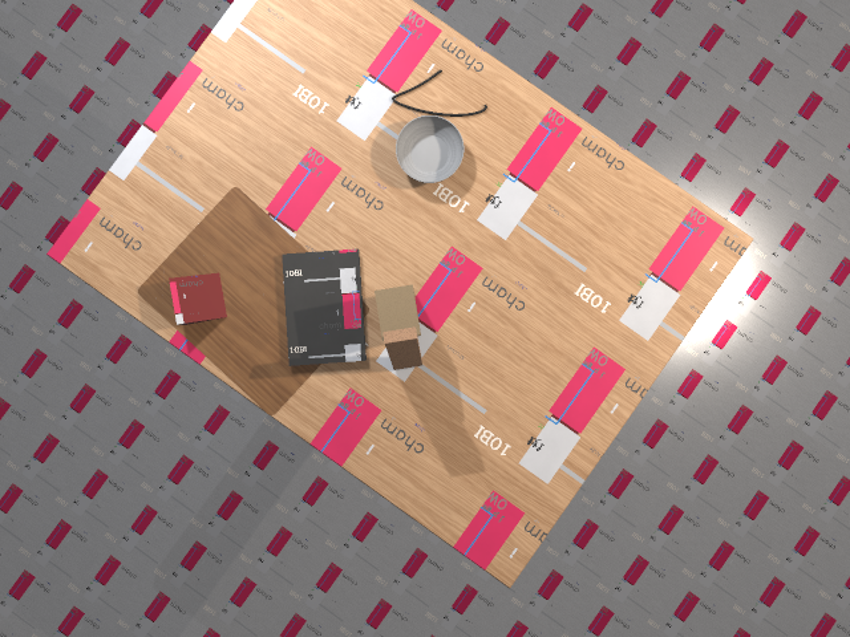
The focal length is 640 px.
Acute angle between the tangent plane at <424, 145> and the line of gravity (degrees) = 89
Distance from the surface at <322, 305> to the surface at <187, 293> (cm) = 22.8
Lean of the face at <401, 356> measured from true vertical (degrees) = 18
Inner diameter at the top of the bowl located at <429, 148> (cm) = 11.5
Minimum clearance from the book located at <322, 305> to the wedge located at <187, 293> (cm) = 10.4
